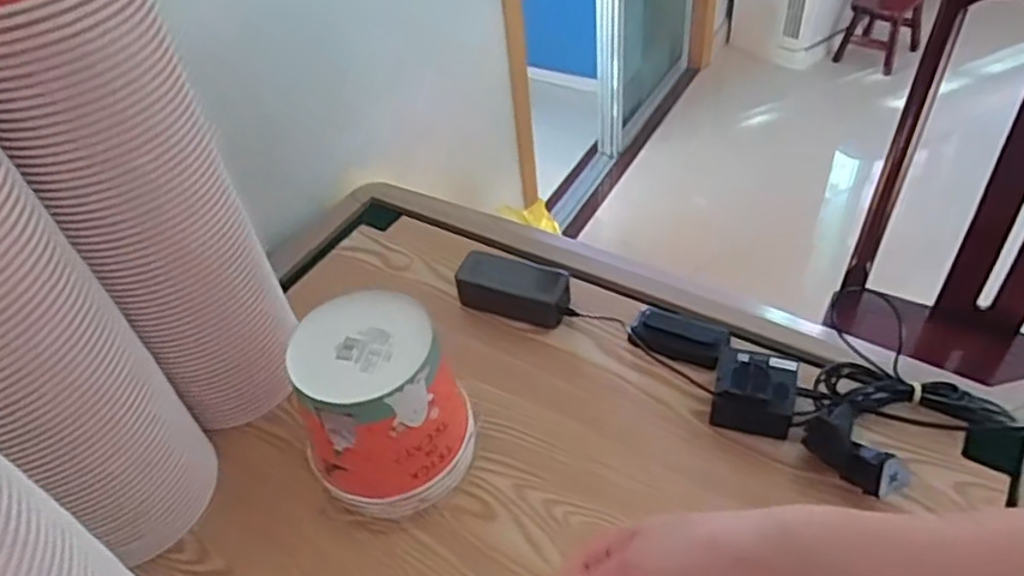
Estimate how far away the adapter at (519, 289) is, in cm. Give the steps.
Edge pixels: (456, 273), (570, 303)
True size ≈ 14.1 cm
Size in pixels = √((570 - 456)² + (303 - 273)²) = 118 px
Focal length ≈ 720 px
Depth = focal length · true size / size in pixels = 720 · 14.1 / 118 = 86.0 cm
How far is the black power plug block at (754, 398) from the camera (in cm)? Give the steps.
Edge pixels: (714, 386), (795, 401)
True size ≈ 8.4 cm
Size in pixels = √((795 - 714)² + (401 - 386)²) = 82 px
Depth = focal length · true size / size in pixels = 720 · 8.4 / 82 = 73.8 cm
